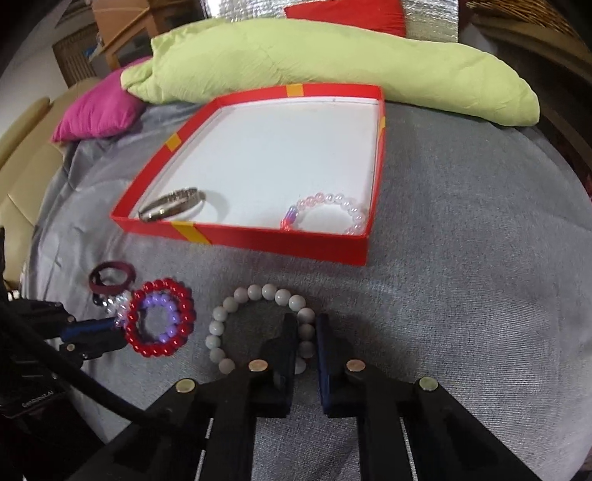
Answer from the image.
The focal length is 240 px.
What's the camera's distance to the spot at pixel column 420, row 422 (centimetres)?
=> About 4.8 centimetres from the camera.
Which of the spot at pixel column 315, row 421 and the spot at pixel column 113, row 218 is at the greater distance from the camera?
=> The spot at pixel column 113, row 218 is further away.
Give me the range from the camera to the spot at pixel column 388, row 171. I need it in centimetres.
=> It's 19.8 centimetres away.
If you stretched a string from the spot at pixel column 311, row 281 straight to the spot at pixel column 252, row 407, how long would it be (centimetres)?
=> I get 9.4 centimetres.
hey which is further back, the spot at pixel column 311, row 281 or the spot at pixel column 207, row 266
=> the spot at pixel column 207, row 266
